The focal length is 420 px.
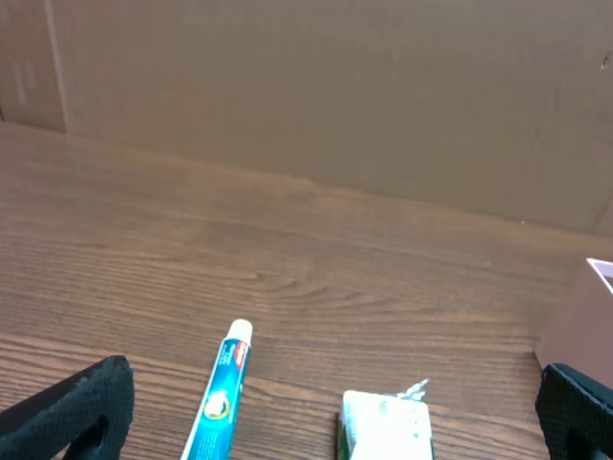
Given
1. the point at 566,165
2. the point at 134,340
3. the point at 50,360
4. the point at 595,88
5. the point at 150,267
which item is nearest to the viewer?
the point at 50,360

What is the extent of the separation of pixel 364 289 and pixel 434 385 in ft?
0.40

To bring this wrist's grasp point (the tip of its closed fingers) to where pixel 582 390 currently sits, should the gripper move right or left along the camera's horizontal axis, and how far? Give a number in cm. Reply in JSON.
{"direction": "right", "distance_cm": 4.7}

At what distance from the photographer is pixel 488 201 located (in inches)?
23.65

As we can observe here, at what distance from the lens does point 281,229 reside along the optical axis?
1.598ft

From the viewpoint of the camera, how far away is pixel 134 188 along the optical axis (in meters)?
0.52

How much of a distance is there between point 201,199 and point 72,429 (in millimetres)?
460

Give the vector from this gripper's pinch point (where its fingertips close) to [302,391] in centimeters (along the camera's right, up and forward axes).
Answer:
(-0.9, -8.1, 20.1)

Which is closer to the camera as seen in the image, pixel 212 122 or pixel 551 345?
pixel 551 345

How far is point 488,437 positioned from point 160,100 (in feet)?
1.85

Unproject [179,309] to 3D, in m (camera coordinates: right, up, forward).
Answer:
(-0.105, -0.066, 0.352)

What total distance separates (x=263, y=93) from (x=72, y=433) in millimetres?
540

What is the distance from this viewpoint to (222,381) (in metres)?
0.27

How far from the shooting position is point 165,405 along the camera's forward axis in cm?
27.4

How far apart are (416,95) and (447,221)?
0.579 ft

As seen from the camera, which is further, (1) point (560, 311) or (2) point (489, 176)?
(2) point (489, 176)

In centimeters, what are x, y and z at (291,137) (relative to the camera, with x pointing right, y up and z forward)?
(-2.0, 13.2, 59.5)

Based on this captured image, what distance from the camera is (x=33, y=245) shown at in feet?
1.31

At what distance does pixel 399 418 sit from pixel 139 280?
0.25 metres

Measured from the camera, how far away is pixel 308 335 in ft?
1.13

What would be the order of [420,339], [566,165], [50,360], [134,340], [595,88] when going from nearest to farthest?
[50,360], [134,340], [420,339], [595,88], [566,165]

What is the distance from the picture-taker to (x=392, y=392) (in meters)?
0.30

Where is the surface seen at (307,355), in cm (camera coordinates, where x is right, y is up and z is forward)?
(0.1, -9.9, 32.6)

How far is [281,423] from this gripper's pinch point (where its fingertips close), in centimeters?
20.1

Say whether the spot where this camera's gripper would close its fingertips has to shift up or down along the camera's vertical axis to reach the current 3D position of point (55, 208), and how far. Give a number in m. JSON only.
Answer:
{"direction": "up", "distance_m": 0.056}

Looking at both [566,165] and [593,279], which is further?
[566,165]

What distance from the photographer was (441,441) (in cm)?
27.3
